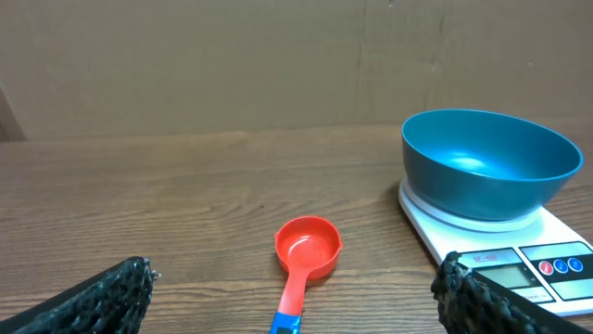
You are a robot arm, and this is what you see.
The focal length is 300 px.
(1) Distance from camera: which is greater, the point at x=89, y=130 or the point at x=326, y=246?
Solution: The point at x=89, y=130 is the more distant one.
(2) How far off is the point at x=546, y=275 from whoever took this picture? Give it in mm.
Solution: The point at x=546, y=275 sits about 268 millimetres away.
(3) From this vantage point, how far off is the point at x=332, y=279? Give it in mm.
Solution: About 291 millimetres from the camera.
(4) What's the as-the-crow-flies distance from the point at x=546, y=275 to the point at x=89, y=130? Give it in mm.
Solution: roughly 736 millimetres
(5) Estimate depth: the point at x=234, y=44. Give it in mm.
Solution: I'd estimate 533 millimetres.
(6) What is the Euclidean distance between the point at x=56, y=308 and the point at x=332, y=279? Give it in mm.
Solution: 256 millimetres or so.
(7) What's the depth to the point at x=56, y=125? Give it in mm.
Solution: About 585 millimetres from the camera.
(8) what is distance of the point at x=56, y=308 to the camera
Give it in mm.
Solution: About 62 millimetres.
